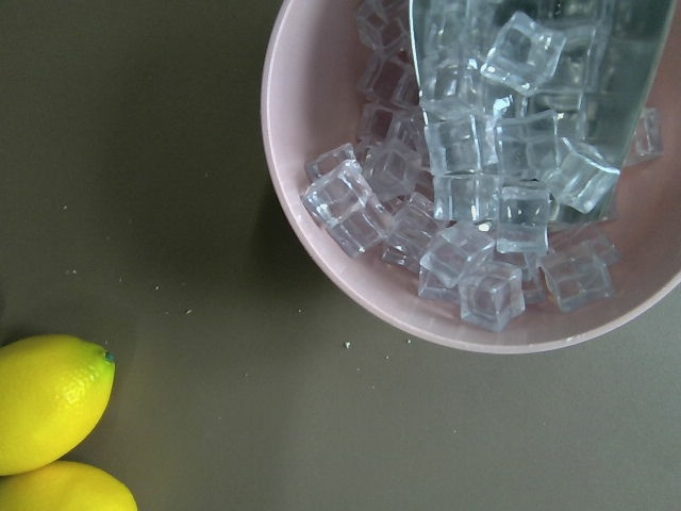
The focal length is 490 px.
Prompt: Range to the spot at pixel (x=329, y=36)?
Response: ~24.0 cm

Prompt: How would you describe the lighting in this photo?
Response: Dim and somewhat uneven

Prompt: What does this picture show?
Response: A pink bowl of clear ice-like cubes with a shiny metallic scoop-like object in it sits on a grey-brown surface, with two yellow lemons at the lower left.

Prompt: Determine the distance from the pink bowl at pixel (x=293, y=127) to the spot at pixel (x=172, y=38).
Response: ~12.6 cm

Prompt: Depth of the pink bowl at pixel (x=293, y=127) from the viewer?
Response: ~23.0 cm

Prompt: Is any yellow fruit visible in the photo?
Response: Yes, at the lower left

